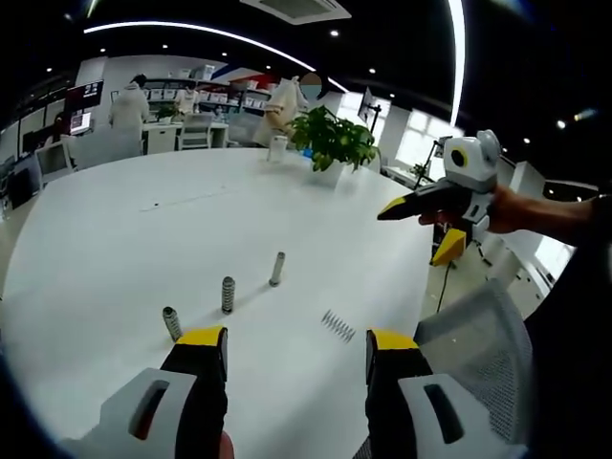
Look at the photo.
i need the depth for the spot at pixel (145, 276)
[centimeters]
23.5
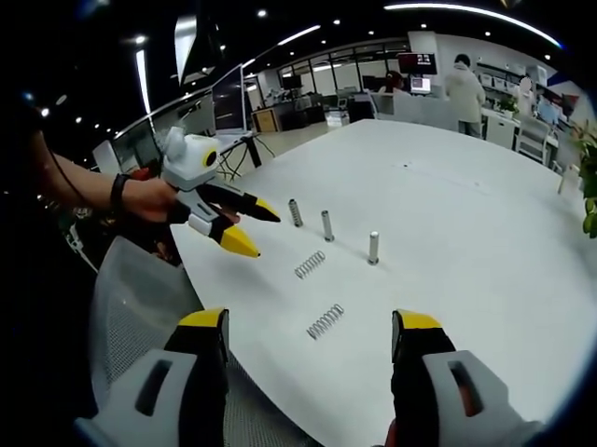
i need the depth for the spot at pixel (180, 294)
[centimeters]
30.7
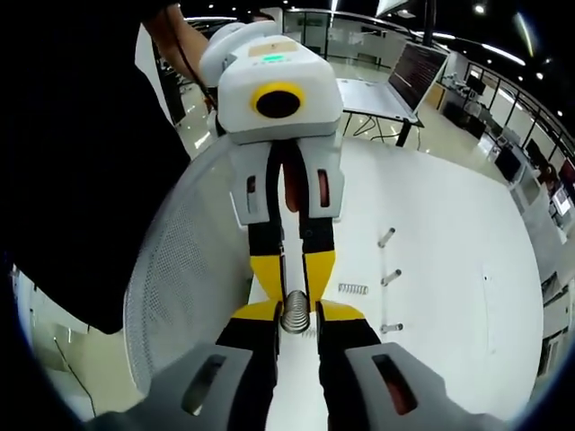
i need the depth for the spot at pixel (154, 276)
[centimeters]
19.5
